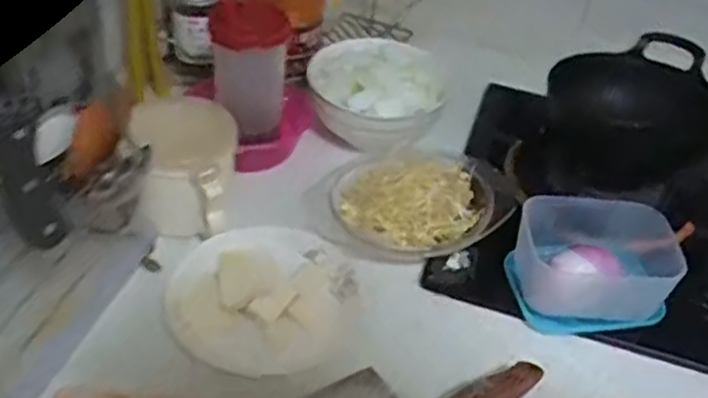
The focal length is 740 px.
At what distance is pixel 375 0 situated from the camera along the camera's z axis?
1.141 metres

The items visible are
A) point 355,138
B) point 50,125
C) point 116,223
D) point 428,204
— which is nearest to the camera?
point 50,125

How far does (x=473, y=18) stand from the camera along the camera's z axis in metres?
1.164

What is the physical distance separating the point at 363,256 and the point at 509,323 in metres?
0.161

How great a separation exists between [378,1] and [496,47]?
0.202 meters

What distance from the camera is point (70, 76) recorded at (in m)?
0.503

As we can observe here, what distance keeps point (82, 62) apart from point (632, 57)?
65.0 centimetres

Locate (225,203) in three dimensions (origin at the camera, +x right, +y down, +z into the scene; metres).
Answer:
(-0.126, 0.004, 0.727)

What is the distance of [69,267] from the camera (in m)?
0.667

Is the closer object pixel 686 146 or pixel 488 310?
pixel 488 310

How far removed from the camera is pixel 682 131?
0.875 m

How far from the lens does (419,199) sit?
78.5cm

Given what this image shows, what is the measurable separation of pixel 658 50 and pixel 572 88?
10.5 centimetres

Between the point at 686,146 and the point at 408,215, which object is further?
the point at 686,146

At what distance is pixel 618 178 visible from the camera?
95.3 cm

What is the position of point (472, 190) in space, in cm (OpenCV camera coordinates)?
(13.4, -0.9, 84.1)

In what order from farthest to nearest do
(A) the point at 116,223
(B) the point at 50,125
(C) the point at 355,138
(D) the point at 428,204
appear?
(C) the point at 355,138
(D) the point at 428,204
(A) the point at 116,223
(B) the point at 50,125

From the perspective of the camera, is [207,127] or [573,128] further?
[573,128]

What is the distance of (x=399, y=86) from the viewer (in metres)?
0.886

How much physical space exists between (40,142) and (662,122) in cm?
68.8

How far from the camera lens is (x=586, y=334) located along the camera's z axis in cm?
72.3

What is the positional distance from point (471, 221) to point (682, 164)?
0.961 ft

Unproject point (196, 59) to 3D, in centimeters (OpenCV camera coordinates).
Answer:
(-20.7, -18.4, 97.8)
